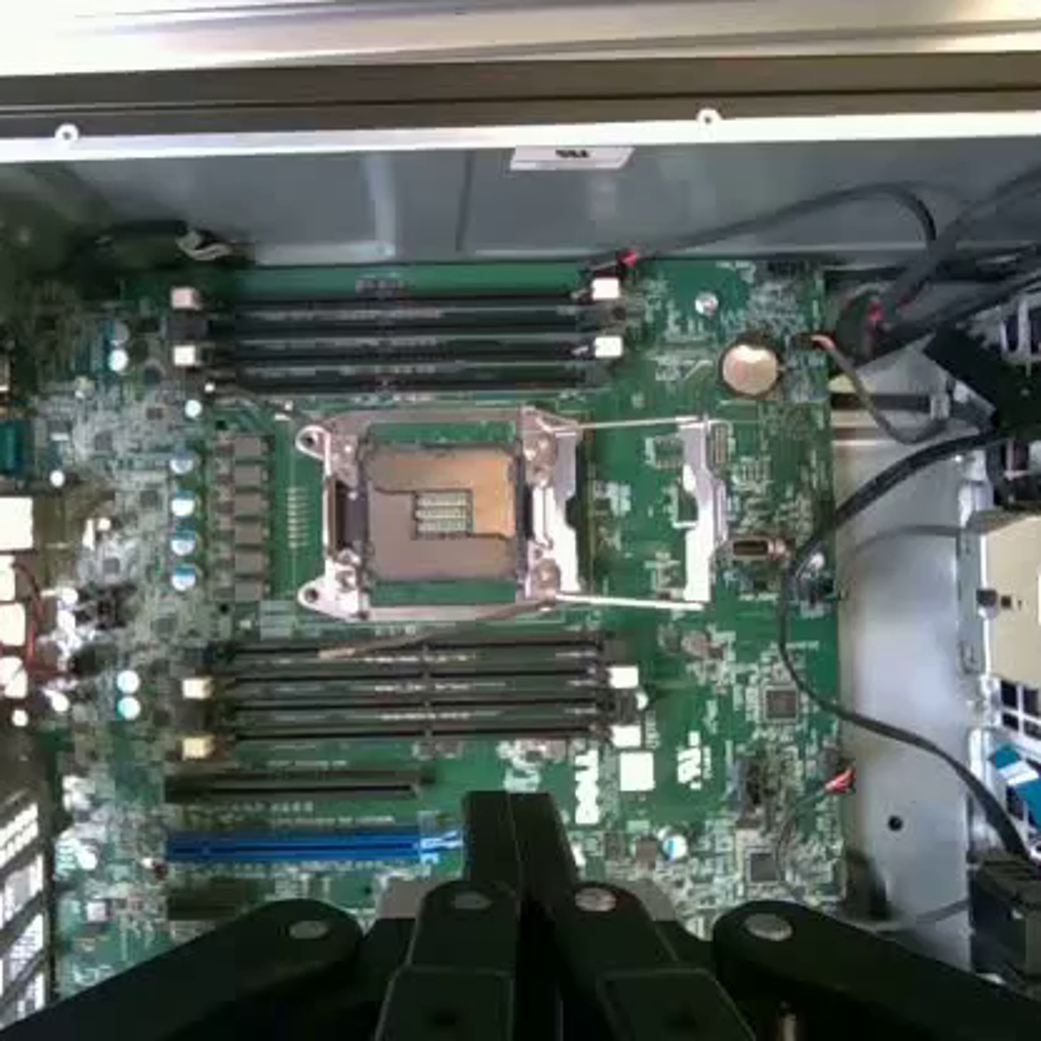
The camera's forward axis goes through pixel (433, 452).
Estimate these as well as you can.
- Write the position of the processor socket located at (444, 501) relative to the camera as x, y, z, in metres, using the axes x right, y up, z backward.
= (0.004, -0.018, -0.357)
